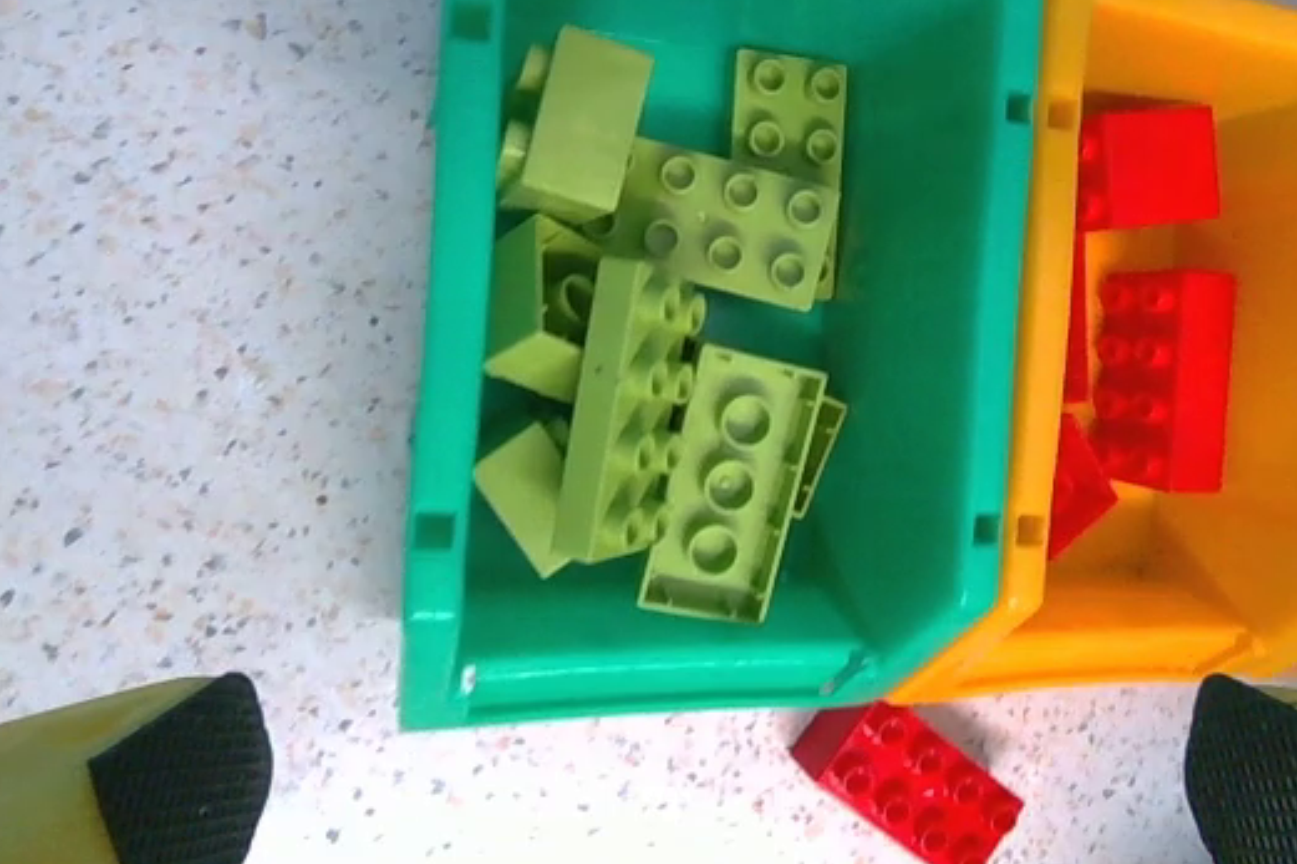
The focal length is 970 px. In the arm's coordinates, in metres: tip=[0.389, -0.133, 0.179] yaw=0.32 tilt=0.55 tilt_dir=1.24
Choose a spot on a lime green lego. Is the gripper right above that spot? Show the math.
Lime green lego: at (755, 404)
Where the gripper would land: (524, 505)
Gap right in the image ≈ 0.055 m
Gap up in the image ≈ 0.022 m
Image right, in the arm's axes = (cos(yaw), sin(yaw)) = (cos(0.32), sin(0.32)) = (0.949, 0.315)
Image up, in the arm's axes = (-sin(yaw), cos(yaw)) = (-0.315, 0.949)
Move = gap right × image right + gap up × image up = 0.055 × (0.949, 0.315) + 0.022 × (-0.315, 0.949) = (0.045, 0.038) m
Target = tip + move = (0.389, -0.133) + (0.045, 0.038) = (0.434, -0.095) m
Length of the move = √(0.045² + 0.038²) = 0.059 m
Lined up (within 0.02 m)? 0.059 ≥ 0.02, so no
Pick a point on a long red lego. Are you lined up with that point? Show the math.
Long red lego: at (1148, 160)
Where the gripper would land: (524, 505)
Gap right in the image ≈ 0.171 m
Gap up in the image ≈ 0.087 m
Image right, in the arm's axes = (cos(yaw), sin(yaw)) = (cos(0.32), sin(0.32)) = (0.949, 0.315)
Image up, in the arm's axes = (-sin(yaw), cos(yaw)) = (-0.315, 0.949)
Move = gap right × image right + gap up × image up = 0.171 × (0.949, 0.315) + 0.087 × (-0.315, 0.949) = (0.135, 0.136) m
Target = tip + move = (0.389, -0.133) + (0.135, 0.136) = (0.524, 0.003) m
Length of the move = √(0.135² + 0.136²) = 0.192 m
Lined up (within 0.02 m)? 0.192 ≥ 0.02, so no
